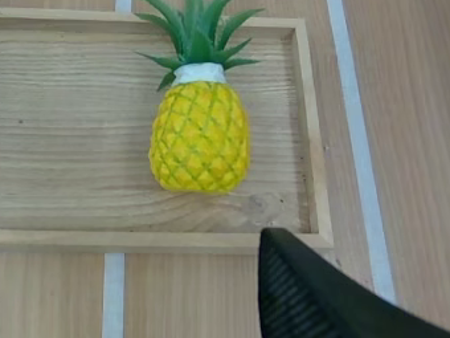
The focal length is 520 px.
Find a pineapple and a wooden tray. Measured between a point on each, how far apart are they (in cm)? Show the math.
Pineapple: pixel (201, 131), depth ≈ 28.0 cm
Wooden tray: pixel (25, 138), depth ≈ 33.4 cm
Offset in the image plane ≈ 11.1 cm
Depth offset = 33.4 − 28.0 = 5.4 cm
Total distance = √(offset in the image plane² + depth offset²) = √(11.1² + 5.4²) = 12.3 cm
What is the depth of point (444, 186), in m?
0.343
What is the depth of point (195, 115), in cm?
28.4
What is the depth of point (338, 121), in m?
0.359
